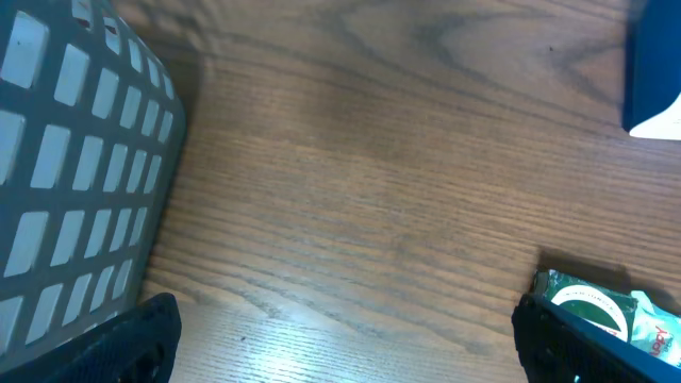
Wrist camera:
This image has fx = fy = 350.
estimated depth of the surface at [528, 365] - 8.4 cm
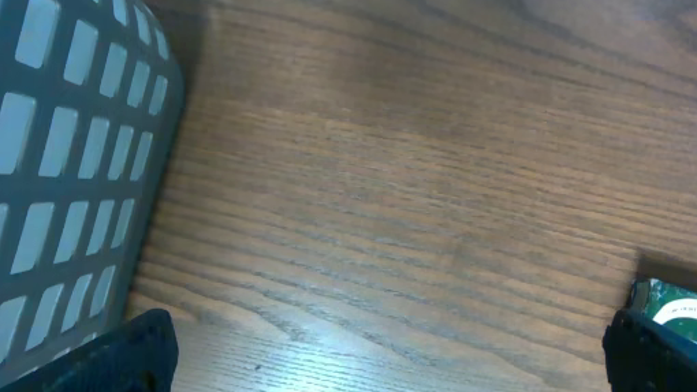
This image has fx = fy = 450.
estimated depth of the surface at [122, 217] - 24.0 cm
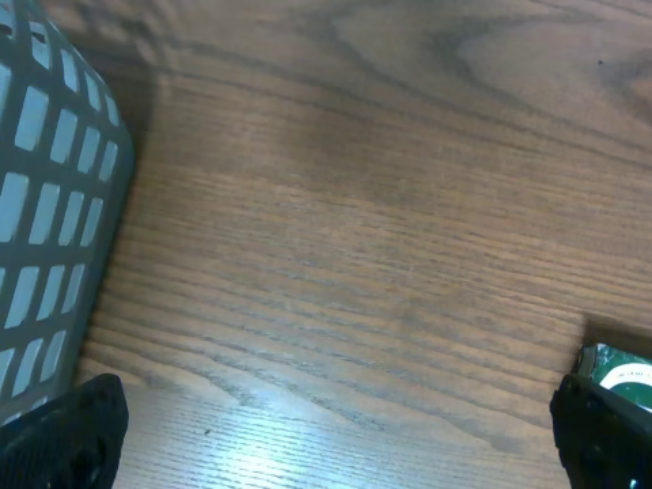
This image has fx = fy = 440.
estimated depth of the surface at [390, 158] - 28.5 cm
